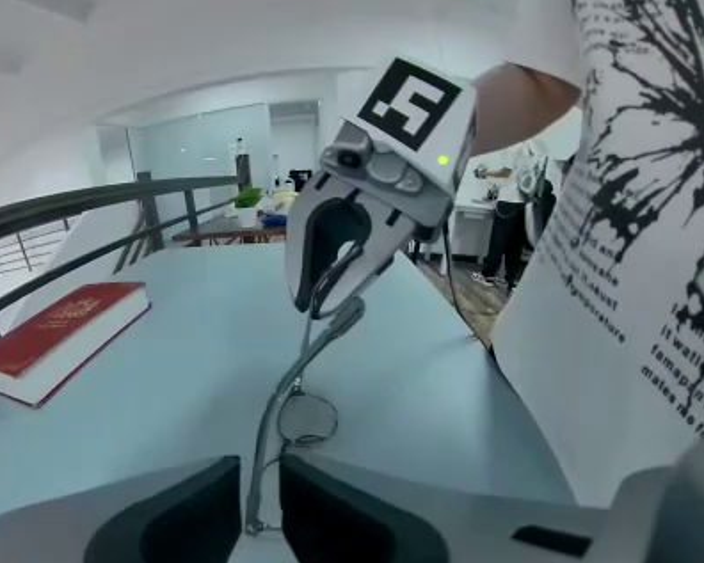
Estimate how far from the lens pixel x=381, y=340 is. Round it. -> approx. 36 centimetres
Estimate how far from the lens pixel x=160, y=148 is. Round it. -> approx. 352 centimetres
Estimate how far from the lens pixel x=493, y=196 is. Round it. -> approx. 276 centimetres
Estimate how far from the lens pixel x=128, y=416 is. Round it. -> approx. 18 centimetres
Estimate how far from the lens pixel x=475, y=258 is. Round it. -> approx. 341 centimetres
